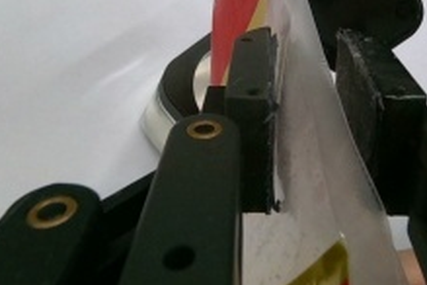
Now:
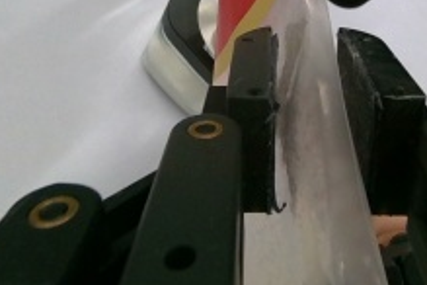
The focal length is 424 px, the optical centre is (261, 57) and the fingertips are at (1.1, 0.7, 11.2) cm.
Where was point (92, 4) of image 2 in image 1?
[92, 68]
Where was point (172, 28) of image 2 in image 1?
[168, 95]
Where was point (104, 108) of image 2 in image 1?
[101, 171]
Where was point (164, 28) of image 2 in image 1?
[160, 94]
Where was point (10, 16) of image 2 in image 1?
[12, 79]
